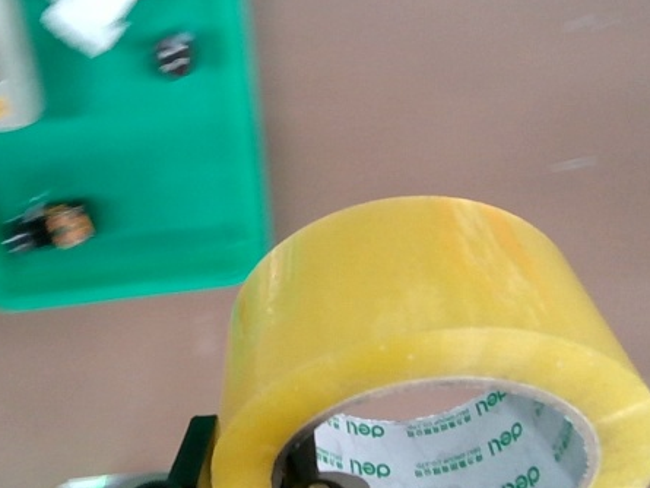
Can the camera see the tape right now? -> Yes
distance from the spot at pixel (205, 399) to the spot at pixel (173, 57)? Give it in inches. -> About 14.6 inches, straight-line.
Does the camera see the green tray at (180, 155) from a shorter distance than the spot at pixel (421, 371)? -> No
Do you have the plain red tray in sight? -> No
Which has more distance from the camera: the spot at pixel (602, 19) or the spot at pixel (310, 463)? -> The more distant is the spot at pixel (602, 19).
